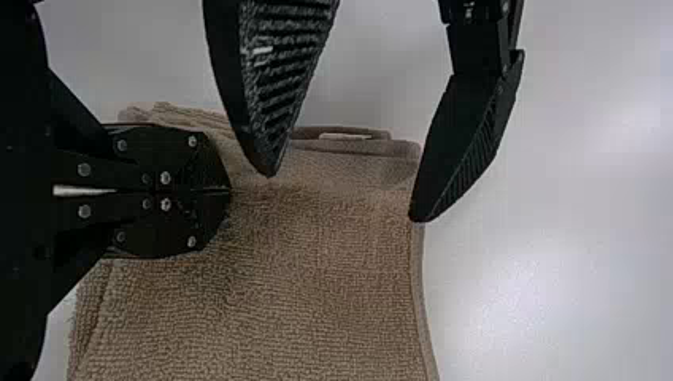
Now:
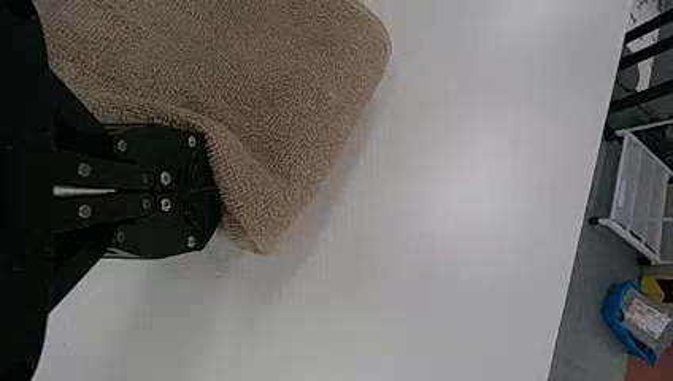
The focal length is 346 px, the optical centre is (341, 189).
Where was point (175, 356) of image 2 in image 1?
out of view
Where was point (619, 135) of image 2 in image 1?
out of view
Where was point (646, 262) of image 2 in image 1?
out of view
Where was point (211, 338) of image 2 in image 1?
out of view
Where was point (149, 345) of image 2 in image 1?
out of view
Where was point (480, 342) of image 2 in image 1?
out of view
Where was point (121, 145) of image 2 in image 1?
on the gripper
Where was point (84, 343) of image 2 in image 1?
out of view
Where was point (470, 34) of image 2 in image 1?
[609, 286]
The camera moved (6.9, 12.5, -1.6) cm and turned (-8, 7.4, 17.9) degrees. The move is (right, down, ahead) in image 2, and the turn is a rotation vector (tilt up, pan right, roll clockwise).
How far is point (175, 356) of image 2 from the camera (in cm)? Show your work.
Match in image 1: out of view, so can't triangulate
Estimated depth ≈ 19.3 cm
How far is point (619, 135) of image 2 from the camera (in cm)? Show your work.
Match in image 1: out of view, so can't triangulate
Estimated depth ≈ 180.9 cm
